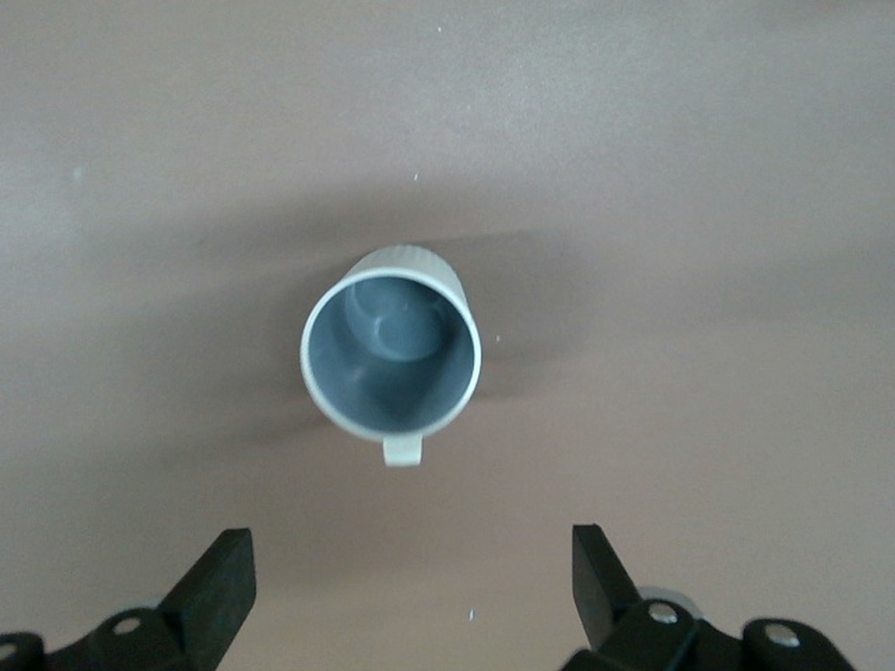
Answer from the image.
wrist cam says up or down from the gripper's centerline for the cup located at (389, 338)?
=> Up
If we only count the gripper's forward direction, how far is the cup located at (389, 338) from the fingertips, in centimetres?
=> About 18.7 centimetres
